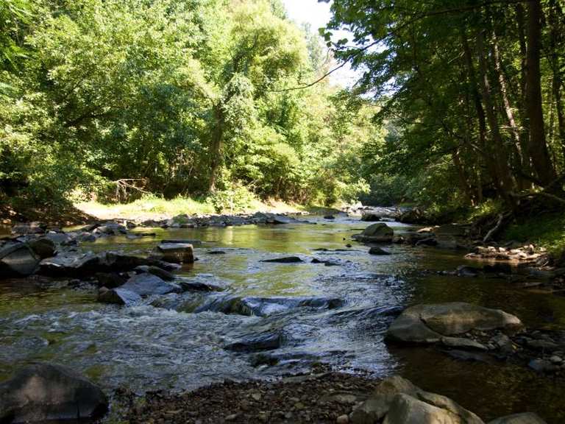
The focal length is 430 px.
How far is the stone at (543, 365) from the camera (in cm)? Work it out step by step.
Edge pixels: (527, 363), (559, 366)
Real size ~ 29.0 cm
Apparent size = sqrt((559 - 527)**2 + (366 - 363)**2) = 32 px
Depth = focal length * real size / apparent size = 430 * 29.0 / 32 = 389.7 cm
